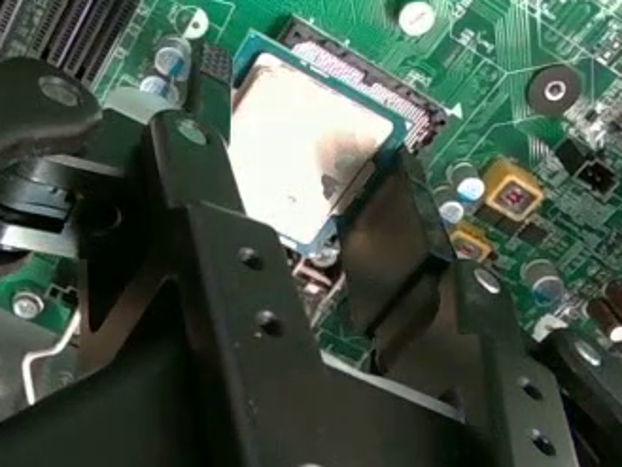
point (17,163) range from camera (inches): 3.9
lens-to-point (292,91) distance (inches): 5.6
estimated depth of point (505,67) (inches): 6.5
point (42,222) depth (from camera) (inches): 4.1
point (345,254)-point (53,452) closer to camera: point (53,452)
